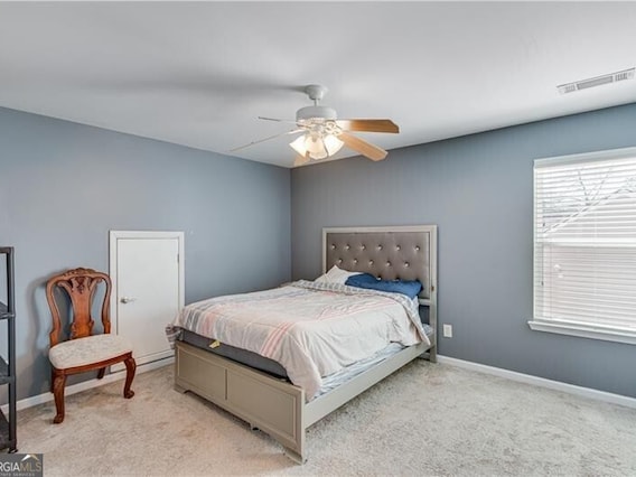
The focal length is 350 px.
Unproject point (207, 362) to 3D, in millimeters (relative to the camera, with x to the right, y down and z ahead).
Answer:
(-859, 969, 2742)

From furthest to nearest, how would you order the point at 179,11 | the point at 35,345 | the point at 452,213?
the point at 452,213
the point at 35,345
the point at 179,11

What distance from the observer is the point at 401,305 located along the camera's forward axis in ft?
10.5

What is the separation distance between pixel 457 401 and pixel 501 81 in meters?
2.44

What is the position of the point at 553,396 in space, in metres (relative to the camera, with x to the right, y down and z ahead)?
(1.97, 1.32, 2.81)

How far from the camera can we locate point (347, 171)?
14.8ft

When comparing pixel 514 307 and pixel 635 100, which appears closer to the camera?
pixel 635 100

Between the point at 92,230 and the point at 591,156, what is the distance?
437cm

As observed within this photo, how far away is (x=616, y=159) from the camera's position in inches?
105

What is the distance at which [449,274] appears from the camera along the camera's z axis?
11.9 ft

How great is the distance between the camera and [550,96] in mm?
2497

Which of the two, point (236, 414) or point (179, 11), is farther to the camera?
point (236, 414)

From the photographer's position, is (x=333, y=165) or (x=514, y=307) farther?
(x=333, y=165)

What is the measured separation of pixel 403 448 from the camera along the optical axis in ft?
7.15

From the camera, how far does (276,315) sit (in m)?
2.54

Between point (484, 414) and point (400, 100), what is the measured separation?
2.46 m

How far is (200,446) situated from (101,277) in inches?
70.3

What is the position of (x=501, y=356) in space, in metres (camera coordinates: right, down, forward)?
(1.77, 1.14, 3.27)

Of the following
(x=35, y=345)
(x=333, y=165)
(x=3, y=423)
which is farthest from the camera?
(x=333, y=165)

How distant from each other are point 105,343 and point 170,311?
913 mm

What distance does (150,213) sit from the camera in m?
3.62

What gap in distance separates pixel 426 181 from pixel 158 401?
332 centimetres

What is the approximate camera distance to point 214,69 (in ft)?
7.05
